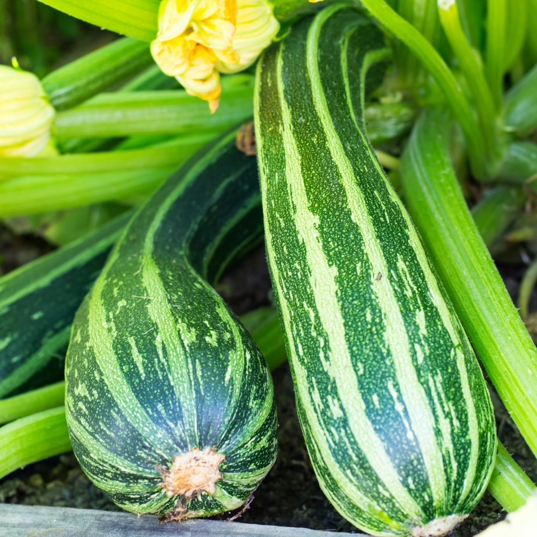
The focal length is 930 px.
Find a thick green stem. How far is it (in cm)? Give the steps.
Location: (156, 112)
Edge pixels: (54, 123), (251, 102)
Size in the image = sqrt((251 - 54)^2 + (123 - 102)^2) = 198 px
Actual size ≈ 10.6 cm
Depth = focal length * actual size / size in the image = 930 * 10.6 / 198 = 49.8 cm
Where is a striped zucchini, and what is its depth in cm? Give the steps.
Location: (175, 351)
Edge pixels: (159, 512), (202, 149)
Size in the image = sqrt((202 - 159)^2 + (512 - 149)^2) = 366 px
Actual size ≈ 14.2 cm
Depth = focal length * actual size / size in the image = 930 * 14.2 / 366 = 36.1 cm
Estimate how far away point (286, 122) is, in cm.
40.1
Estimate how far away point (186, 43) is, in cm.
40.0
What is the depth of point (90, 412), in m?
0.356
